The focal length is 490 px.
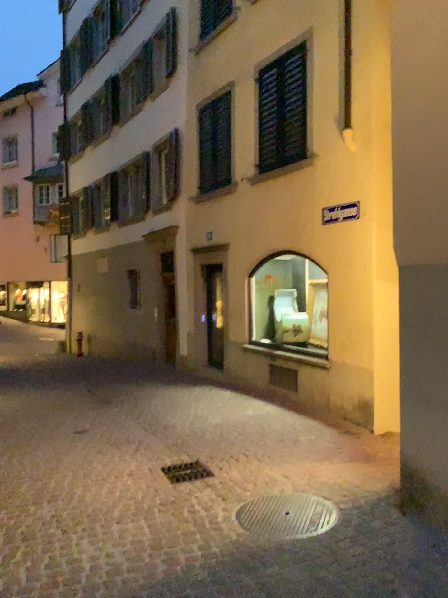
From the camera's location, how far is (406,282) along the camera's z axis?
3.34 metres

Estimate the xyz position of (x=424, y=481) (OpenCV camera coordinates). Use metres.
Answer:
(1.26, 1.18, 3.09)

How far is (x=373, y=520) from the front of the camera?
10.8 feet

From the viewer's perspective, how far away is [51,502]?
150 inches

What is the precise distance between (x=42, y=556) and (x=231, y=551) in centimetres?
113

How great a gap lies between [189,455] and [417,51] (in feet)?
13.0

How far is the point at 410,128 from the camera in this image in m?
3.19

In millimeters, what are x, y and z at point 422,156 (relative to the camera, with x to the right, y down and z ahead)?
(1270, -865, 3148)

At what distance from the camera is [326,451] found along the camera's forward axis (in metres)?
4.86

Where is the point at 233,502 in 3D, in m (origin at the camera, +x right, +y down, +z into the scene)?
(0.08, 1.59, 3.75)

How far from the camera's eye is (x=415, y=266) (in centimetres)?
330

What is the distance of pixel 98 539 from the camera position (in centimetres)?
317

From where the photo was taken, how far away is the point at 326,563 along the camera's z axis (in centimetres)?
281

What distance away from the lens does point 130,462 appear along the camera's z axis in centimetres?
478
